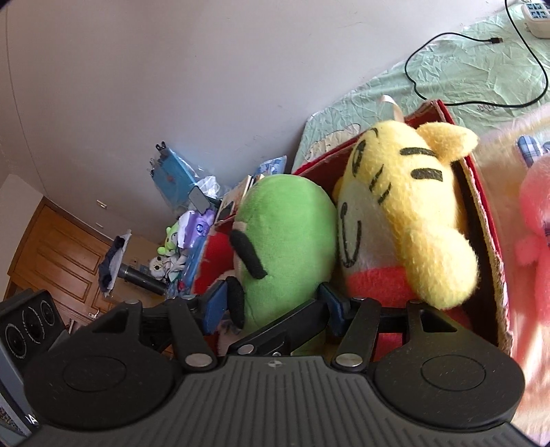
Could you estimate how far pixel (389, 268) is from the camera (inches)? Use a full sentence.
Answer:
Pixel (389, 268) sits 4.3 inches from the camera.
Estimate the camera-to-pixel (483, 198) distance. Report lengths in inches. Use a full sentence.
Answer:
Measured from the camera, pixel (483, 198) is 3.3 inches away.
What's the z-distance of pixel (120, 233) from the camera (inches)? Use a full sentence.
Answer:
From the lens, pixel (120, 233) is about 75.8 inches away.
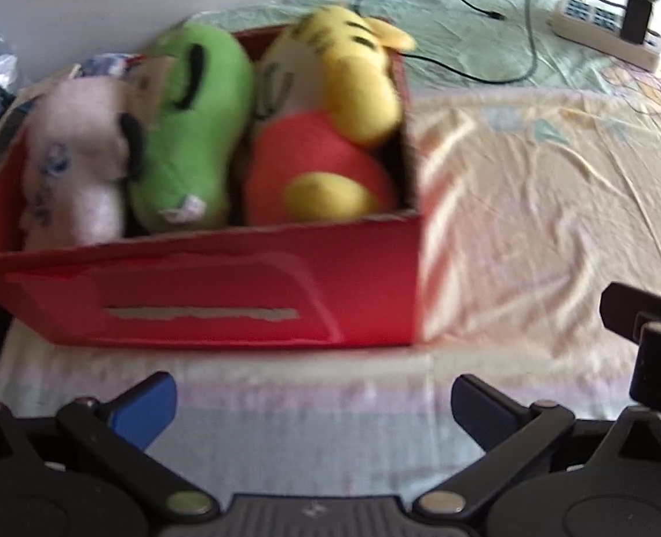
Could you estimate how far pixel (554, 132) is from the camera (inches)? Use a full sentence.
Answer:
Pixel (554, 132) sits 14.2 inches from the camera.
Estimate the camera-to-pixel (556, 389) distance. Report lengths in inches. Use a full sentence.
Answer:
Measured from the camera, pixel (556, 389) is 9.4 inches away.
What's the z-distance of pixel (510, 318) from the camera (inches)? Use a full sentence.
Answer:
From the lens, pixel (510, 318) is about 10.7 inches away.
